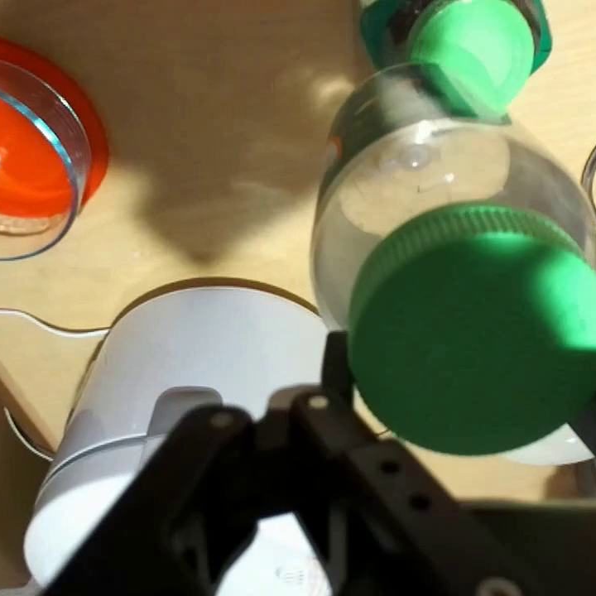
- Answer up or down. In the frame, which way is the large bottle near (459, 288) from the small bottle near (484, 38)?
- down
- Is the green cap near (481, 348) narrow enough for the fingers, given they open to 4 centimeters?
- no
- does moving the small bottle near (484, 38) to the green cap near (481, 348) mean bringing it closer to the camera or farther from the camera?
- closer
